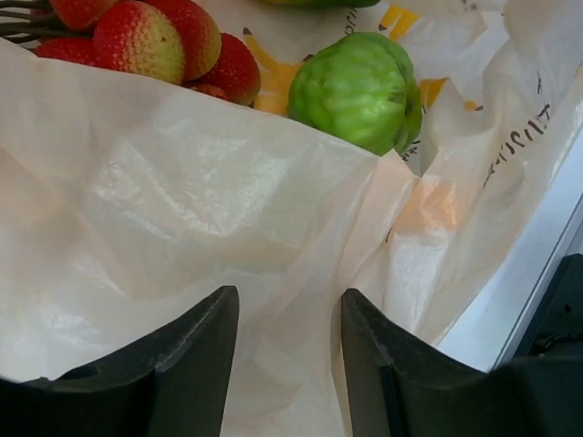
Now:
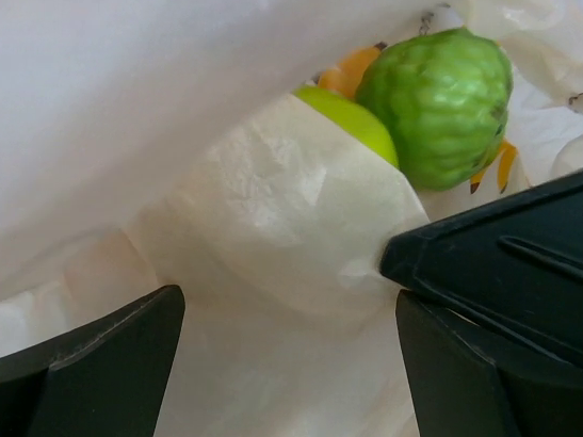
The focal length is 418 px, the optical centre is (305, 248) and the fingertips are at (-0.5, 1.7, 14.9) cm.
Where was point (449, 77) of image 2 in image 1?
[345, 83]
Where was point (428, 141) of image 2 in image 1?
[350, 134]
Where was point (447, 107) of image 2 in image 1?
[351, 107]
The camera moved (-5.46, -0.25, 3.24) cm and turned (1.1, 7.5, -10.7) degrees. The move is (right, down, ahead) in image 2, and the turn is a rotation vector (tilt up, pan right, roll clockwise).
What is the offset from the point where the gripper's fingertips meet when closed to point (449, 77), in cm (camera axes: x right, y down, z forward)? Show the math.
Same point in image 1: (345, 83)
Lens distortion: small
Without the rotation = (345, 83) rotated by (-1.1, -7.5, 10.7) degrees = (319, 99)
Disparity in x = 319 - 449 = -130 px
Pixels from centre = 319 - 305 = 14 px
Depth = (focal length * move right - pixels from centre * move ahead) / disparity = (418 * (-5.46) - 14 * 3.24) / (-130) = (-2282.28 - 45.36) / (-130) = -2327.64 / (-130) = 17.9 cm
Right of the camera = (x - centre x) * depth / focal length = (449 - 305) * 17.9 / 418 = 6.2 cm
Down from the camera = (y - centre y) * depth / focal length = (77 - 248) * 17.9 / 418 = -7.3 cm
Offset = (right, down, depth) - fingertips = (6.2, -7.3, 17.9) - (-0.5, 1.7, 14.9) = (6.7, -9.0, 3.0) cm
If I closed now, would that point be between the fingertips? no
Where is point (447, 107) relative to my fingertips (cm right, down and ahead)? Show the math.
Same point in image 1: (351, 107)
Lens distortion: small
Without the rotation = (351, 107) rotated by (-1.1, -7.5, 10.7) degrees = (321, 123)
Disparity in x = 321 - 447 = -126 px
Pixels from centre = 321 - 305 = 16 px
Depth = (focal length * move right - pixels from centre * move ahead) / disparity = (418 * (-5.46) - 16 * 3.24) / (-126) = (-2282.28 - 51.84) / (-126) = -2334.12 / (-126) = 18.5 cm
Right of the camera = (x - centre x) * depth / focal length = (447 - 305) * 18.5 / 418 = 6.3 cm
Down from the camera = (y - centre y) * depth / focal length = (107 - 248) * 18.5 / 418 = -6.2 cm
Offset = (right, down, depth) - fingertips = (6.3, -6.2, 18.5) - (-0.5, 1.7, 14.9) = (6.8, -7.9, 3.6) cm
If I closed now, would that point be between the fingertips? no
